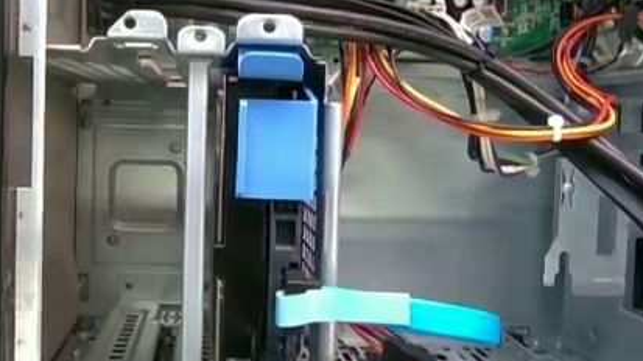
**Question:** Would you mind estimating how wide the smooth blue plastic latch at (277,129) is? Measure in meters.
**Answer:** Approximately 0.021 meters

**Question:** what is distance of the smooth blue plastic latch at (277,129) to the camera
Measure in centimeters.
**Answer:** Approximately 16.1 centimeters

